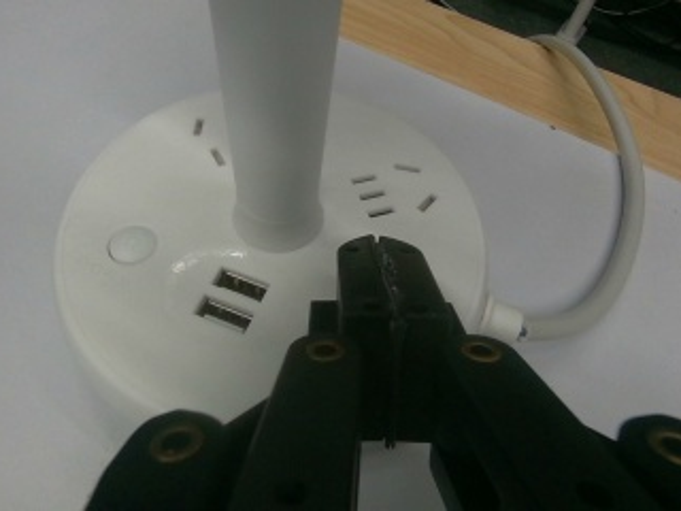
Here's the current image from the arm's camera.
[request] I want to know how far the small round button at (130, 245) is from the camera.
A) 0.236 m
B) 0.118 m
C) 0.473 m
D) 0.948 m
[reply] B
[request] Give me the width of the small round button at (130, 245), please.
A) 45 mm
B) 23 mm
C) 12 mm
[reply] C
